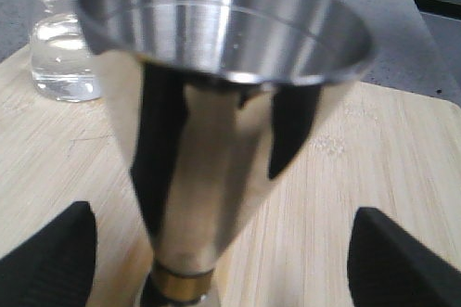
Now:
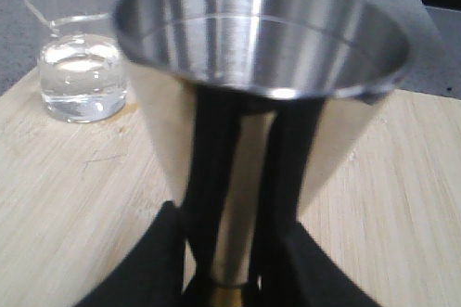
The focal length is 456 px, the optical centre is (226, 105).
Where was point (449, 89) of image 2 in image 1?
[439, 91]
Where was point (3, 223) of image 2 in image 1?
out of view
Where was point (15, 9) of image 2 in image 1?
out of view
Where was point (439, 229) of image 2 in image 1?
[422, 223]
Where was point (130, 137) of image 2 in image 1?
hidden
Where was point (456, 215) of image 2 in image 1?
[440, 211]
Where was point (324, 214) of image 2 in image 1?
[310, 203]
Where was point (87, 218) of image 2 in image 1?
[72, 195]
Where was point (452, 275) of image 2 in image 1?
hidden
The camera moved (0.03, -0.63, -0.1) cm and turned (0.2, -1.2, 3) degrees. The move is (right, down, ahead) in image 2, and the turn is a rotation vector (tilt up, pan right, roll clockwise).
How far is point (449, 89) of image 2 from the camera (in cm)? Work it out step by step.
Same point in image 1: (439, 91)
Lens distortion: small
With the camera's turn undone = (439, 91) rotated by (-0.2, 1.2, -3) degrees = (450, 81)
Shift in y = 81 − 89 = -8 px, too small to triangulate
Depth by eye ≈ 36.1 cm
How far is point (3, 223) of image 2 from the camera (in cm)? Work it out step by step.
Same point in image 1: out of view, so can't triangulate
Depth by eye ≈ 18.1 cm
